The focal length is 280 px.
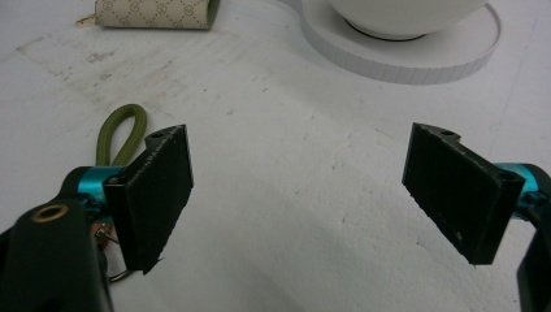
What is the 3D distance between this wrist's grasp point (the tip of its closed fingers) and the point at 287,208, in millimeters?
46

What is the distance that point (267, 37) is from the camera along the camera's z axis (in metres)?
0.250

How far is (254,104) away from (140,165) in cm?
13.1

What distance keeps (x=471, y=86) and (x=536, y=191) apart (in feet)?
0.546

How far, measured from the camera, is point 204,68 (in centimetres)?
22.5

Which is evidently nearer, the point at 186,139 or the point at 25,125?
the point at 186,139

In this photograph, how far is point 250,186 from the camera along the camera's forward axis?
161 mm

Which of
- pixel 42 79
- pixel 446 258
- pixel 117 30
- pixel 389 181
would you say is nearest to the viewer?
pixel 446 258

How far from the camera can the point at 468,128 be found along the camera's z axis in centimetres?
18.5

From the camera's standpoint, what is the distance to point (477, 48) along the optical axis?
0.711 ft

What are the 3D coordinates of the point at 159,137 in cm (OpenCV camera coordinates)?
(-3.9, -0.6, 9.5)

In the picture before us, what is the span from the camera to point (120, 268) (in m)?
0.135

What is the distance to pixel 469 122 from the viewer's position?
0.615 ft

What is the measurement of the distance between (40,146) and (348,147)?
0.197 m

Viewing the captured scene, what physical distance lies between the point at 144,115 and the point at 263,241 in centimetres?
11.7

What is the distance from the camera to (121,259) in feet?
0.436

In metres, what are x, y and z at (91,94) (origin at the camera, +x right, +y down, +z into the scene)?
(-0.137, -0.046, 0.209)

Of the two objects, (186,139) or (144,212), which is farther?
(186,139)

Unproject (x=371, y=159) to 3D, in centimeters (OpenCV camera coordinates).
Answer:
(5.8, 0.2, 17.1)

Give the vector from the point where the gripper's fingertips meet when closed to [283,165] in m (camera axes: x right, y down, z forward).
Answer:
(-0.004, -0.001, 0.057)

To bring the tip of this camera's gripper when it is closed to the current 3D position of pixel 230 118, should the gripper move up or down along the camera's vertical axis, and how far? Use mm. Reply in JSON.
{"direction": "up", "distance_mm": 31}

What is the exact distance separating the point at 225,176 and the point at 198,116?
0.054 meters

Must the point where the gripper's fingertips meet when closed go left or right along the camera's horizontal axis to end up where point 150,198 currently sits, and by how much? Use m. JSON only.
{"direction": "left", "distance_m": 0.043}

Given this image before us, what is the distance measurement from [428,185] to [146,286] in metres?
0.128

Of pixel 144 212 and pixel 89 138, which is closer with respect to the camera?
pixel 144 212

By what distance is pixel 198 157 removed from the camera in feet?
0.569

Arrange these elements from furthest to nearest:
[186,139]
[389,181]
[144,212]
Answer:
1. [389,181]
2. [186,139]
3. [144,212]
